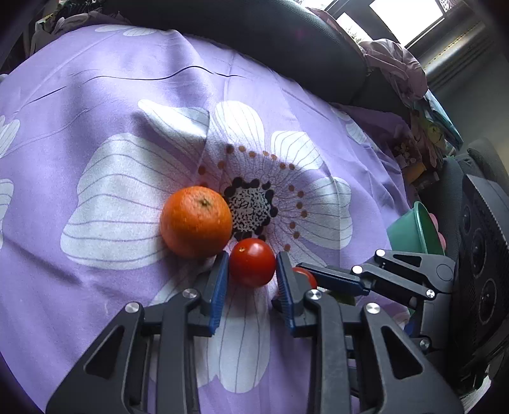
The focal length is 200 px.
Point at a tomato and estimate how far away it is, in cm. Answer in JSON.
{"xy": [252, 263], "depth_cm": 10.6}
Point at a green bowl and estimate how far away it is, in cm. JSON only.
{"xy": [413, 232], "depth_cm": 17.7}
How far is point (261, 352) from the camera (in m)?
0.105
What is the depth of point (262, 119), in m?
0.195
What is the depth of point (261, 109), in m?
0.213
